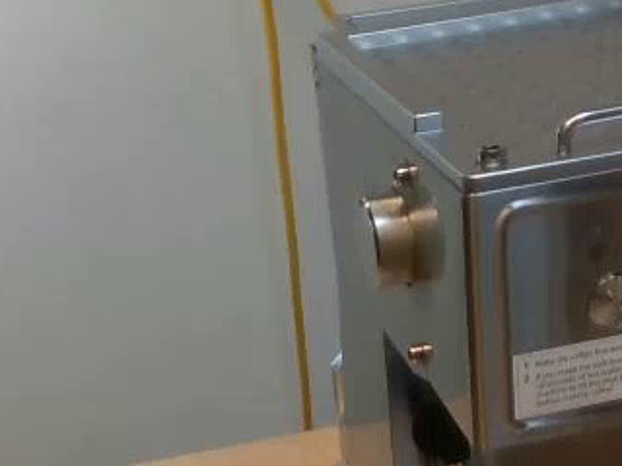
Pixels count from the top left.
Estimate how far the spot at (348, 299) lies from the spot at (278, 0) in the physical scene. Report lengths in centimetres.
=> 74.3 centimetres.
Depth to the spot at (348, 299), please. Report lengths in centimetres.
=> 58.4 centimetres.
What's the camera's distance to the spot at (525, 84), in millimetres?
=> 461 millimetres.
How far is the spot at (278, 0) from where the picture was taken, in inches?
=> 50.0 inches.
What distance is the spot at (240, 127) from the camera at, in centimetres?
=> 129.5 centimetres.
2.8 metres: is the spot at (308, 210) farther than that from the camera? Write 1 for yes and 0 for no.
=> 0
